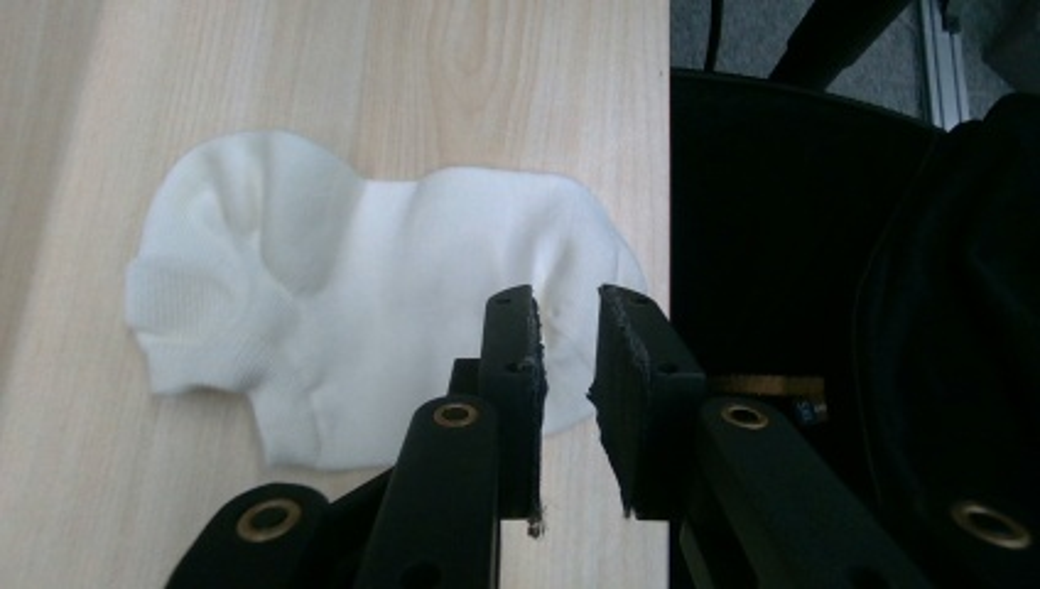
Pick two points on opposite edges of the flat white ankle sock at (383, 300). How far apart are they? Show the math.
Real span: about 8.6 cm
Opposite edges: (357, 467), (402, 183)
Span in pixels = sqrt((402 - 357)^2 + (467 - 183)^2) = 288 px
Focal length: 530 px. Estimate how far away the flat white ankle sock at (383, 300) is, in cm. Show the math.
Distance from the camera = focal length * real span / span in pixels = 530 * 8.6 / 288 = 15.8 cm
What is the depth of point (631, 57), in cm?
19.0
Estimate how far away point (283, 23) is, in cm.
17.2
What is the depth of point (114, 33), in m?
0.162
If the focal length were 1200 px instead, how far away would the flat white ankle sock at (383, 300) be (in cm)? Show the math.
Distance from the camera = focal length * real span / span in pixels = 1200 * 8.6 / 288 = 35.8 cm
